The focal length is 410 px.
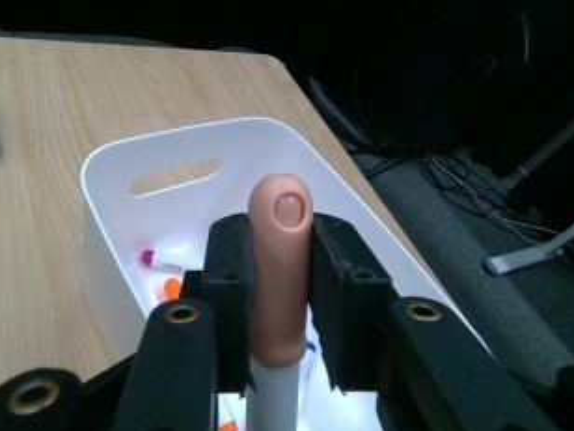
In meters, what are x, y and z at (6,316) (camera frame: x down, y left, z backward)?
(0.079, 0.218, -0.291)

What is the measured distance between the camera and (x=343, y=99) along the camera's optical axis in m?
1.772

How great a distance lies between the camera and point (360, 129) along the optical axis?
5.980ft

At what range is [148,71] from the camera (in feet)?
1.811

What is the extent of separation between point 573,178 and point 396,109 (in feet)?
2.872

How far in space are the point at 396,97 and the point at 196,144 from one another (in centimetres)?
152.1

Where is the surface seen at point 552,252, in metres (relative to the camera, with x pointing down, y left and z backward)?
(0.162, -1.139, -1.866)

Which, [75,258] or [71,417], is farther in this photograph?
[75,258]

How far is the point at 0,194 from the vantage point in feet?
1.150

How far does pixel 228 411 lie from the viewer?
12.17 inches

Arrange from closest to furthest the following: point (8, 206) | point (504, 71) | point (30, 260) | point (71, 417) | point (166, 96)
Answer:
point (71, 417) → point (30, 260) → point (8, 206) → point (166, 96) → point (504, 71)

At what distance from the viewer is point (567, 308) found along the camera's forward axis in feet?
5.706

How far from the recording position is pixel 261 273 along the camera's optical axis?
9.8 cm

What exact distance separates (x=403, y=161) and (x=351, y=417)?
5.601 feet

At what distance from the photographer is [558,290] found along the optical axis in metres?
1.799

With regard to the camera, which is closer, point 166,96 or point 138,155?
point 138,155

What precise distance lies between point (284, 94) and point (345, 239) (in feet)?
1.960

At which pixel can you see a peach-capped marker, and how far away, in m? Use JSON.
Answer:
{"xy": [280, 265], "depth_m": 0.098}
